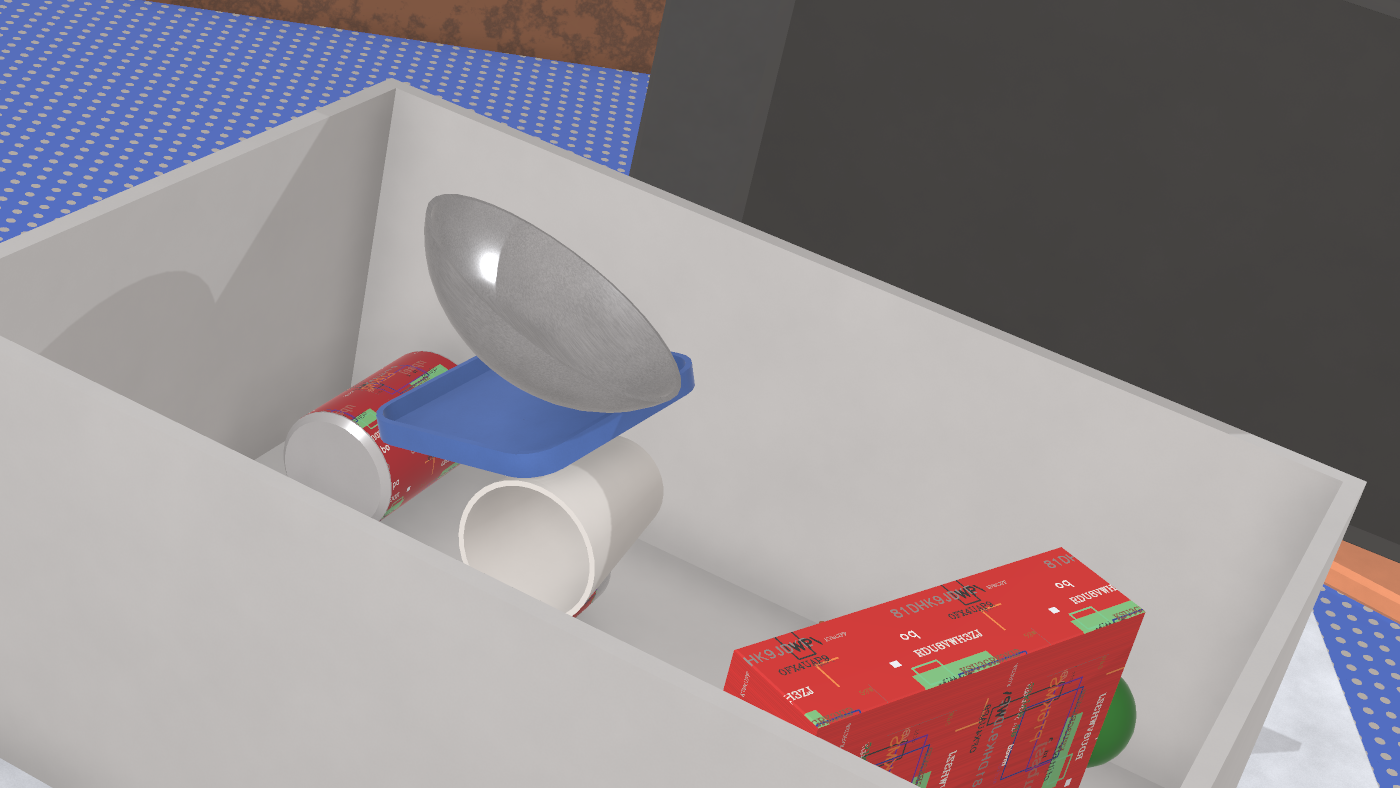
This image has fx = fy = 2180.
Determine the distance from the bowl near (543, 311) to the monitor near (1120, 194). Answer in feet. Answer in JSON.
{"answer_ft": 1.1}
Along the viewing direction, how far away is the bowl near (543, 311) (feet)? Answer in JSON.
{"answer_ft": 3.9}
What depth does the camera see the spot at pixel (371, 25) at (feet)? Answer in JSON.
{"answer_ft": 13.8}
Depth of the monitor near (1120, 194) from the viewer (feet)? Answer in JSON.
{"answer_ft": 4.1}
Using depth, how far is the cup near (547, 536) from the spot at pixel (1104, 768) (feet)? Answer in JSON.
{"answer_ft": 1.1}
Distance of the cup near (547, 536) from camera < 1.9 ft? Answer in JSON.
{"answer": false}
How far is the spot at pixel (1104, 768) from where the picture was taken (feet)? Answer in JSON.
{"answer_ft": 4.0}
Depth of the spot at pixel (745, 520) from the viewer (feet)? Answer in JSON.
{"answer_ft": 4.2}
